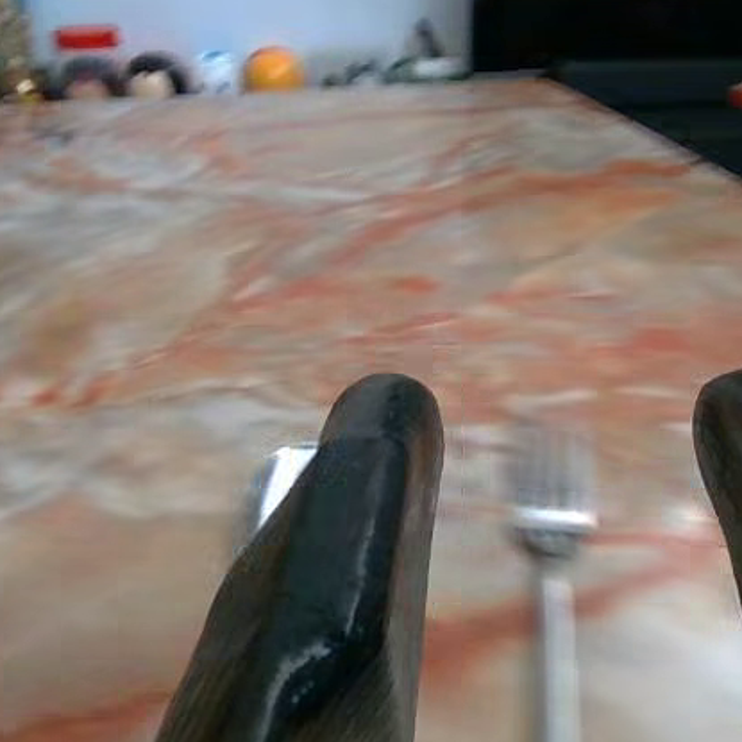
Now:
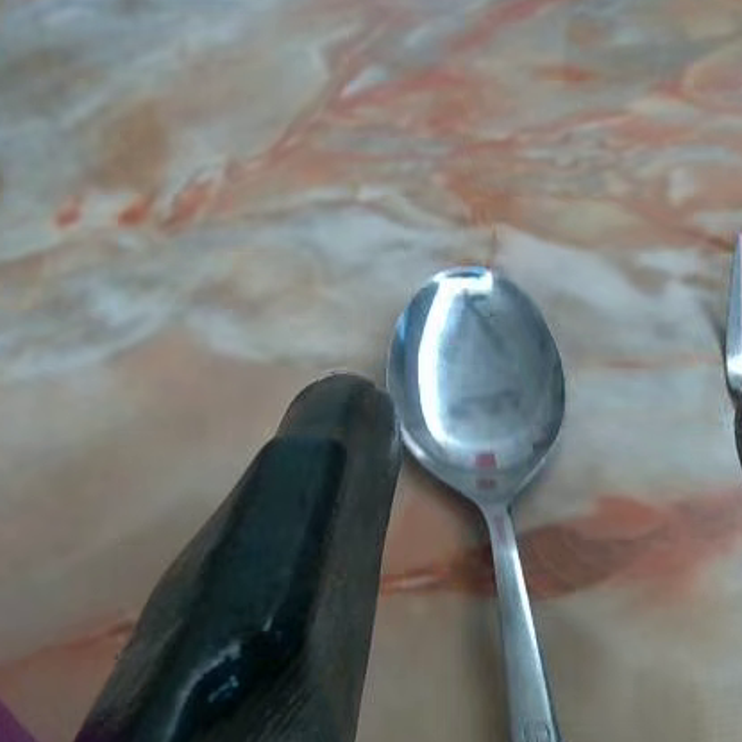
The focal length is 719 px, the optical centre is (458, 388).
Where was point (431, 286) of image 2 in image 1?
[274, 457]
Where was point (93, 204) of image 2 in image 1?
[12, 388]
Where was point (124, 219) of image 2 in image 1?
[37, 401]
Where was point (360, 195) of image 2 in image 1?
[241, 383]
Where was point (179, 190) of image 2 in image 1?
[89, 377]
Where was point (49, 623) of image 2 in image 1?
out of view
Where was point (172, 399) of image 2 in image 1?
[64, 550]
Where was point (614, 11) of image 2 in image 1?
[463, 234]
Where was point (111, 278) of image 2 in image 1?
[21, 451]
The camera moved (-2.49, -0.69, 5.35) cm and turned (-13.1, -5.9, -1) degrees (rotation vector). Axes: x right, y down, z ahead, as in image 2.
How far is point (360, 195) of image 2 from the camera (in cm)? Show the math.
Match in image 1: (241, 383)
Lens distortion: small
Corrected for the turn = (241, 383) rotated by (13.1, 5.9, 1) degrees = (317, 214)
Shift in x = 317 - 360 = -43 px
Pixels from centre = 317 - 458 = -141 px
Depth = (focal length · move right - pixels from centre · move ahead) / shift = (719 · (-2.49) - (-141) · 5.35) / (-43) = (-1790.31 - (-754.35)) / (-43) = -1035.96 / (-43) = 24.1 cm
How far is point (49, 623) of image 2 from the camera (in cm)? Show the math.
Match in image 1: out of view, so can't triangulate
Depth ≈ 13.9 cm
